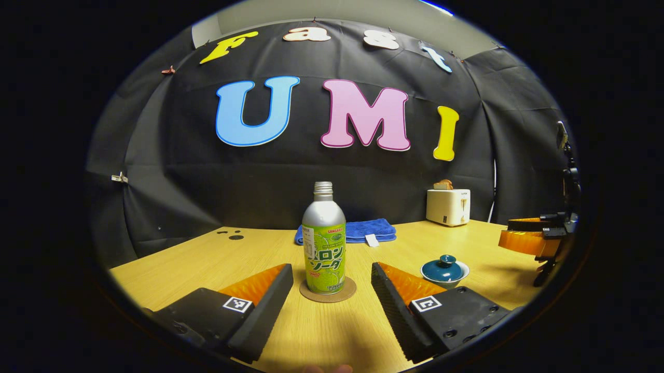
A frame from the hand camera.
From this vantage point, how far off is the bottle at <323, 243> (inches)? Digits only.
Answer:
8.2
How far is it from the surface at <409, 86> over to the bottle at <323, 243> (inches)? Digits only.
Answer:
31.7
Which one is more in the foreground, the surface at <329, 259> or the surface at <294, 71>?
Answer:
surface at <329, 259>
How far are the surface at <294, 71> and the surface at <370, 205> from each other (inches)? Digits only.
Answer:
26.6
